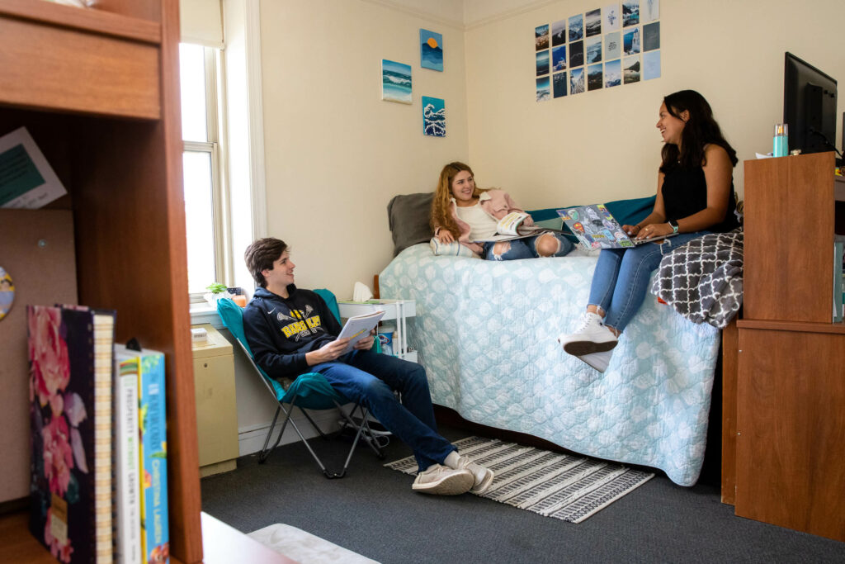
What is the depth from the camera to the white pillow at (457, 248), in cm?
379.1
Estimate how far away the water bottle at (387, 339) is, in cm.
354.5
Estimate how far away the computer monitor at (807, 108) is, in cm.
251.0
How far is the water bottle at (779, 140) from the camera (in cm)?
228.7
